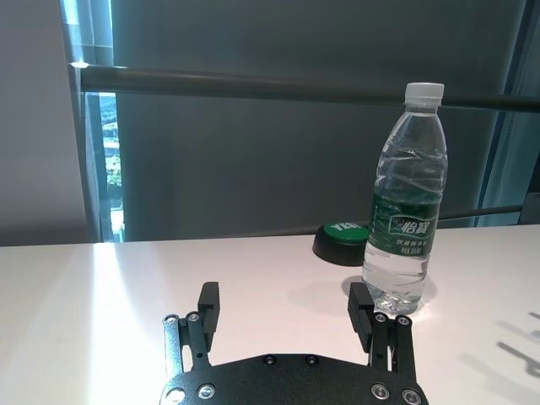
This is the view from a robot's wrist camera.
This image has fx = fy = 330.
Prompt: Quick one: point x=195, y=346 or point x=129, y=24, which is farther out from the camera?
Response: point x=129, y=24

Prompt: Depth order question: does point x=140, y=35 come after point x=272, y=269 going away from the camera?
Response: yes

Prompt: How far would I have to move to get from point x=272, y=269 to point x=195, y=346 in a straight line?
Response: approximately 289 mm

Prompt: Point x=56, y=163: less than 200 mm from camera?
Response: no

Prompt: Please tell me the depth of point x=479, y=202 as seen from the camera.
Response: approximately 1339 mm

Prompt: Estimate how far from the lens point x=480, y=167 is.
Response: approximately 1277 mm

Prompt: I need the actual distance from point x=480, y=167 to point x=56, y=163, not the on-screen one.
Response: approximately 1394 mm

